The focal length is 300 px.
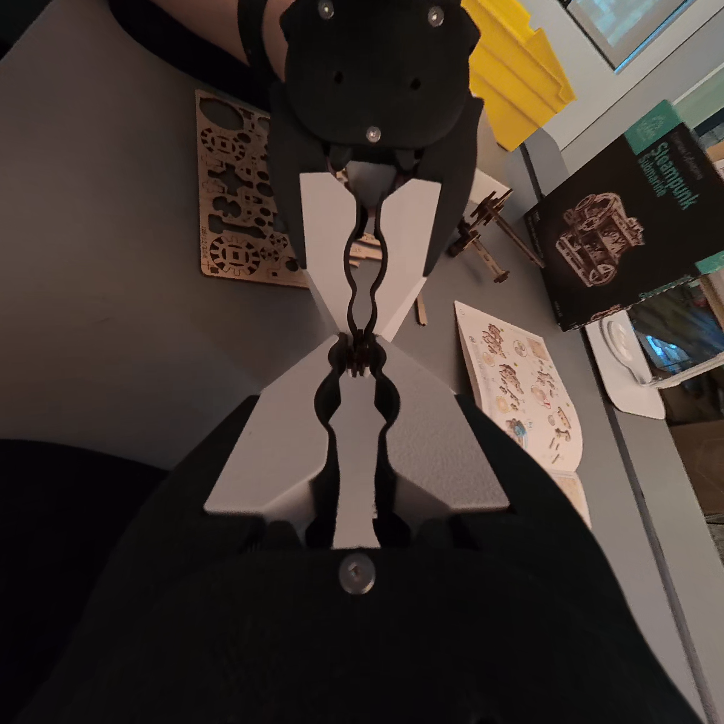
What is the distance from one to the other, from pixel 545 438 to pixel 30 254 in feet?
1.215

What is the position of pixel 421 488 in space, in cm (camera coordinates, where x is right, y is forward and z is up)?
(1.3, 6.7, -2.8)

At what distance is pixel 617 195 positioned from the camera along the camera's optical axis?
1.149 feet

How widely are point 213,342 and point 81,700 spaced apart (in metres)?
0.155

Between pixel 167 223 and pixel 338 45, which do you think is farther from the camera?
pixel 167 223

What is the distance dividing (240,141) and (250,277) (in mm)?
122

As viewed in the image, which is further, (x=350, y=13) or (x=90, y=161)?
(x=90, y=161)

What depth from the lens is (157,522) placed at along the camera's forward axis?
61mm

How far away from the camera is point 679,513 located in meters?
0.377

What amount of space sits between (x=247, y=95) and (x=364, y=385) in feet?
0.846

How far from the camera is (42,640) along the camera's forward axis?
0.318ft

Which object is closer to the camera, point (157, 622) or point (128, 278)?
point (157, 622)

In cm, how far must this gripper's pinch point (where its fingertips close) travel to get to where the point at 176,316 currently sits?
10.4

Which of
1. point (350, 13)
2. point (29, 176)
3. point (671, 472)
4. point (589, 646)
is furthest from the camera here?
point (671, 472)

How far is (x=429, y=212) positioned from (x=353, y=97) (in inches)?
2.10

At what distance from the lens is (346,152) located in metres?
0.130

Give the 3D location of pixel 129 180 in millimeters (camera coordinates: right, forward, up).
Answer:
(-140, 183, 110)

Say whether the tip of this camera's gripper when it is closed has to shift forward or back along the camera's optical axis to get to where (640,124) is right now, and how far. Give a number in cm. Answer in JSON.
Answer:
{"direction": "forward", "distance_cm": 18.5}

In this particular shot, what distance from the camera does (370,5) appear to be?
0.111 meters

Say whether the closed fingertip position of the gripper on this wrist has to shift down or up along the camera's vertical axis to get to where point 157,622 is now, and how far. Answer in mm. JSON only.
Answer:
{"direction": "down", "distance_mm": 52}

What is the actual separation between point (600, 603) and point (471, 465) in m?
0.030

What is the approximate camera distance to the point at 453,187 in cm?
13.4

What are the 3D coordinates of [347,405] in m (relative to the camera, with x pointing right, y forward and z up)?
(-0.010, 0.203, -0.029)

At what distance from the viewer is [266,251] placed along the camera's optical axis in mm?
211

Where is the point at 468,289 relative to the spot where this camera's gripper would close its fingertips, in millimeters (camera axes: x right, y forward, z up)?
(115, 170, 64)

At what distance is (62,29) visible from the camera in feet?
0.643

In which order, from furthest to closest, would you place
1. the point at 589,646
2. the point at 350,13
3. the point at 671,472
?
the point at 671,472 → the point at 350,13 → the point at 589,646
